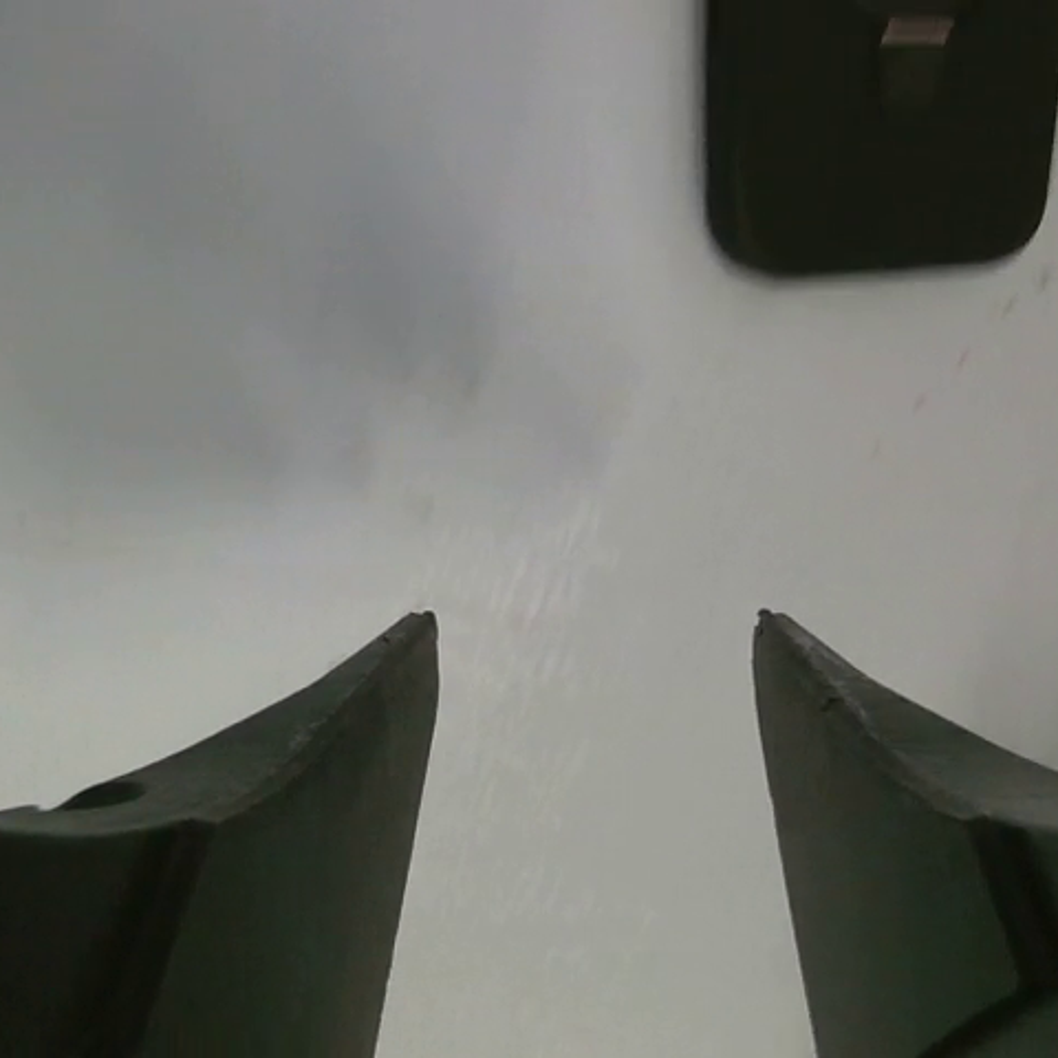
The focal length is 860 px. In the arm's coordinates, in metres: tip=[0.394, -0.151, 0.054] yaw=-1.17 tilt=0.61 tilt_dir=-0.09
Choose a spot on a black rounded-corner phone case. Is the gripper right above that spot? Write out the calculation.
Black rounded-corner phone case: pixel (878, 155)
Going straight down, the gripper lands at: (527, 547)
Error right in the image ≈ 0.071 m
Error up in the image ≈ 0.078 m
Image right, in the arm's axes = (cos(yaw), sin(yaw)) = (cos(-1.17), sin(-1.17)) = (0.390, -0.921)
Image up, in the arm's axes = (-sin(yaw), cos(yaw)) = (0.921, 0.390)
Move = error right · image right + error up · image up = 0.071 · (0.390, -0.921) + 0.078 · (0.921, 0.390) = (0.100, -0.035) m
New position = tip + move = (0.394, -0.151) + (0.100, -0.035) = (0.494, -0.186) m
Distance to move = √(0.100² + (-0.035)²) = 0.106 m
Lined up (within 0.02 m)? 0.106 ≥ 0.02, so no
